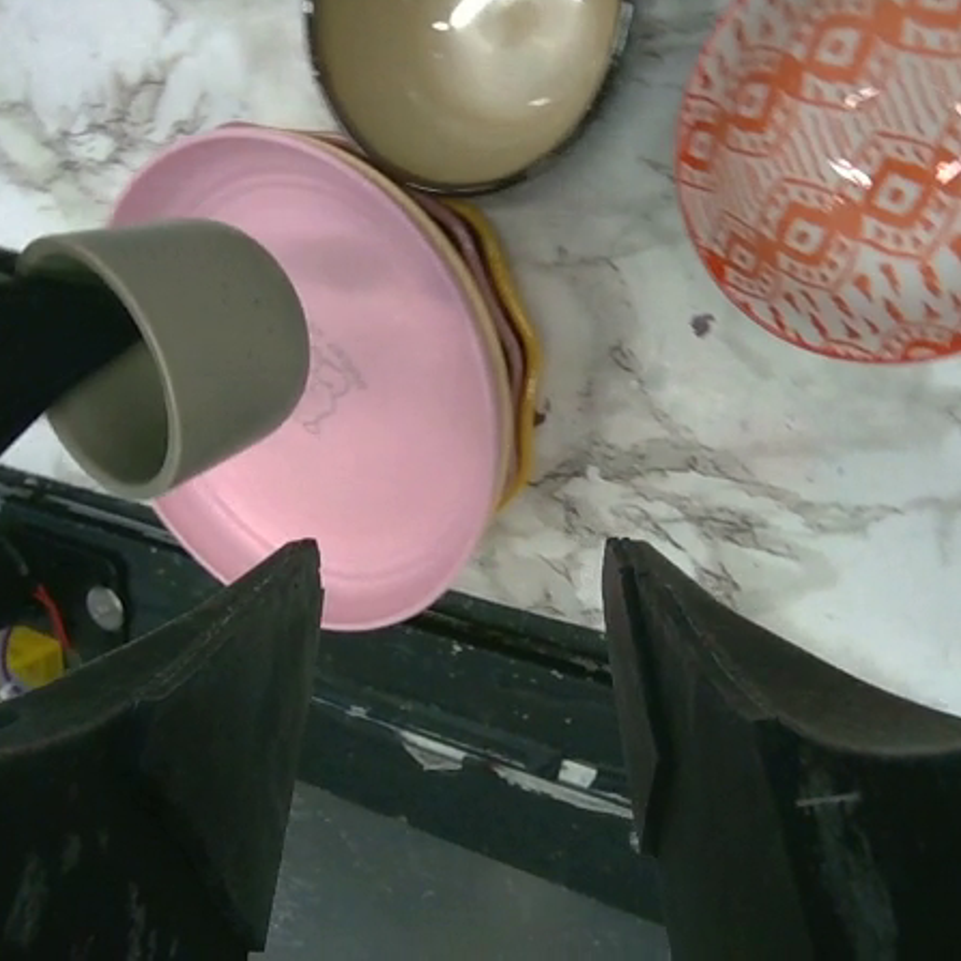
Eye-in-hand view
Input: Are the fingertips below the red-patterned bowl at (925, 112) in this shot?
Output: Yes.
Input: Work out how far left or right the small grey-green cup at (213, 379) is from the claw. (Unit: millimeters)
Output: Should be 60 mm to the left.
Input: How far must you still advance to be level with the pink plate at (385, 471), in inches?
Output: Approximately 5.2 in.
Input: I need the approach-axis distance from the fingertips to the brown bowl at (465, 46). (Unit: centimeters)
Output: Roughly 23.0 cm ahead of the tips.
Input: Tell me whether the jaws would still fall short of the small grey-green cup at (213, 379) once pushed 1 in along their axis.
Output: Yes.
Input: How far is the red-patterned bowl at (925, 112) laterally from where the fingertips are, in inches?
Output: Probably 5.4 in to the right.
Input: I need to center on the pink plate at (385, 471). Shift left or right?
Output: Hmm, left.
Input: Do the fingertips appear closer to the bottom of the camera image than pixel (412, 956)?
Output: No.
